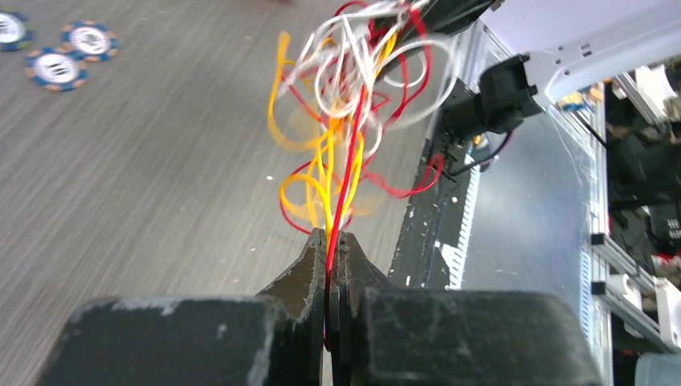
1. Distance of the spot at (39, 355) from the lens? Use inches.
9.9 inches.
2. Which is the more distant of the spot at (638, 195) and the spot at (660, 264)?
The spot at (660, 264).
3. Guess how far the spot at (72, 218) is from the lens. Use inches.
11.1 inches.
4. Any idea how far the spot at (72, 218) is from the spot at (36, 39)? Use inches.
6.3 inches.
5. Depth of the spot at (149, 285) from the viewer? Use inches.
11.8 inches.
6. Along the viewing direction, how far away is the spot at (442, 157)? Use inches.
21.5 inches.
